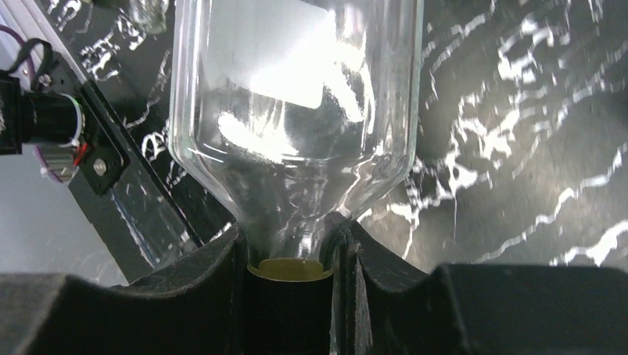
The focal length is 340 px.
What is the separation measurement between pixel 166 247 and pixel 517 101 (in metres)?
0.371

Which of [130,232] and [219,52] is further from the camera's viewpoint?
[130,232]

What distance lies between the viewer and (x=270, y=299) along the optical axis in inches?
4.10

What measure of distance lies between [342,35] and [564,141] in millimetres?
222

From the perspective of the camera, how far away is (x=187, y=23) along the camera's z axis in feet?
0.269

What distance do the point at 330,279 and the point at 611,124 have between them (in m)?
0.228

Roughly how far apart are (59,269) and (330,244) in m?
0.529

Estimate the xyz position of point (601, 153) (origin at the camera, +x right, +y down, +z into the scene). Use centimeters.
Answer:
(19.0, -1.6, 22.1)

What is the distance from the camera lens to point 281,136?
0.084m

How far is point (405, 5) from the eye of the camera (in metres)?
0.082

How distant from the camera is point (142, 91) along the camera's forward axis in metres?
0.385

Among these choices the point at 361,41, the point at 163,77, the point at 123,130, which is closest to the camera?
the point at 361,41

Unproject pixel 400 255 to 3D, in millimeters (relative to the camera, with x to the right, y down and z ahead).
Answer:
(72, 64, 278)

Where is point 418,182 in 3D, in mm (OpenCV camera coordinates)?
(83, 4, 269)

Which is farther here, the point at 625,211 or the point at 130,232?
the point at 130,232

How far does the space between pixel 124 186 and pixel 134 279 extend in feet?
0.373

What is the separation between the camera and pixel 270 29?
0.080 metres

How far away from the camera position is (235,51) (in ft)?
0.267

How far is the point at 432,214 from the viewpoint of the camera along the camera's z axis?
26.6 cm

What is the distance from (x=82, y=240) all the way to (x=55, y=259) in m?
0.075

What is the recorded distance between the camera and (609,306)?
0.105 feet

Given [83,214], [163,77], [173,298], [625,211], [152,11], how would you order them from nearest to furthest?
[173,298]
[625,211]
[152,11]
[163,77]
[83,214]

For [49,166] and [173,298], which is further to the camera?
[49,166]
